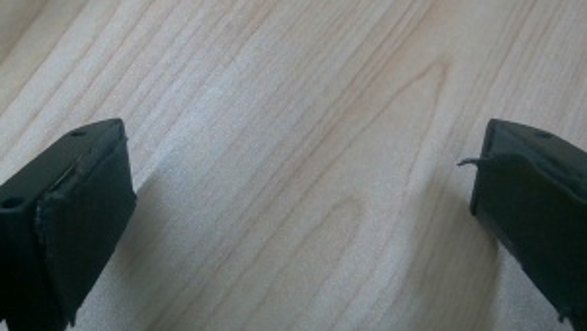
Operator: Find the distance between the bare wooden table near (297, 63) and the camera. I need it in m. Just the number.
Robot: 0.117
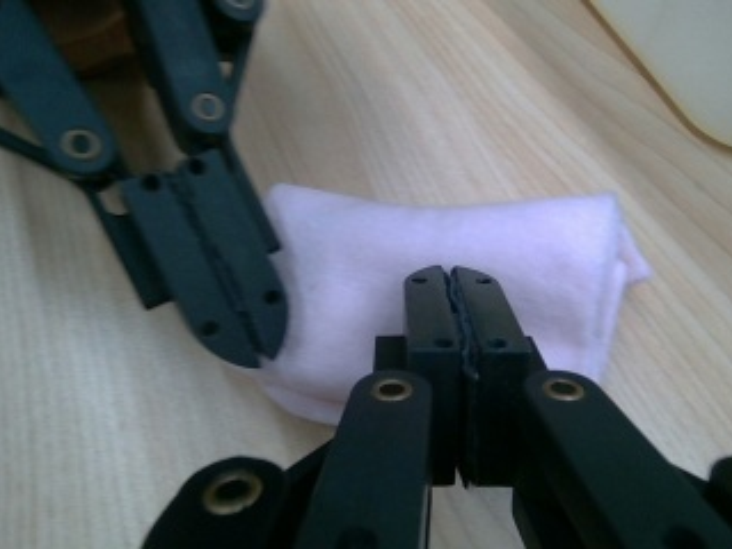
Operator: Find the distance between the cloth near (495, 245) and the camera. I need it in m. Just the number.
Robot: 0.096
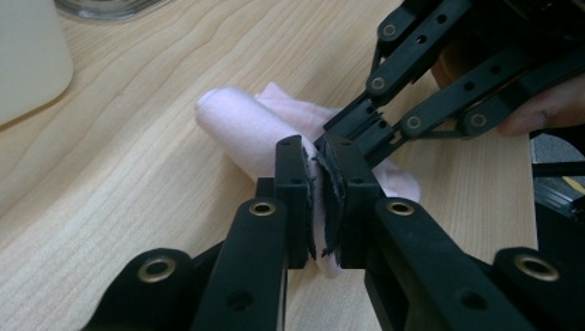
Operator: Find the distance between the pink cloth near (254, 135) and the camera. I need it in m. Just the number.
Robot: 0.098
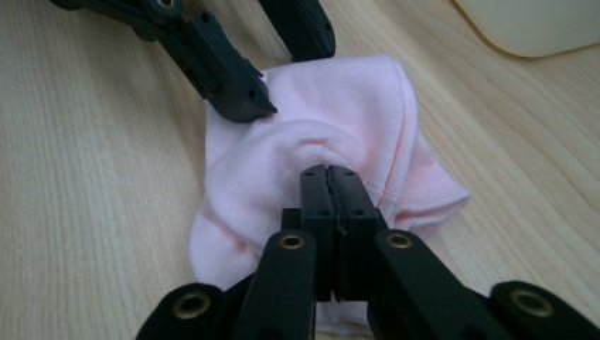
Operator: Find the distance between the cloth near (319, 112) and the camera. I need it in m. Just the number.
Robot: 0.108
